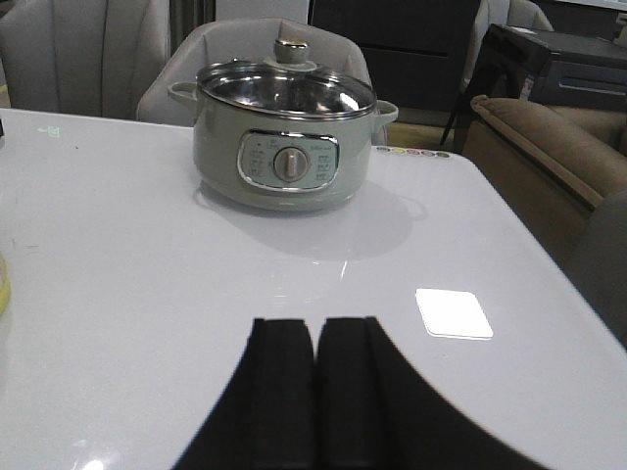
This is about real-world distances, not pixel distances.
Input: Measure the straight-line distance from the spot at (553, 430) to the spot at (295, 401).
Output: 38 centimeters
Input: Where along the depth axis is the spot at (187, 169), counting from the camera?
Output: 71 centimeters
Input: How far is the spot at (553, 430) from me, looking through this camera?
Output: 39 centimeters
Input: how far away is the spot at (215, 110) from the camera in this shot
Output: 57 centimeters
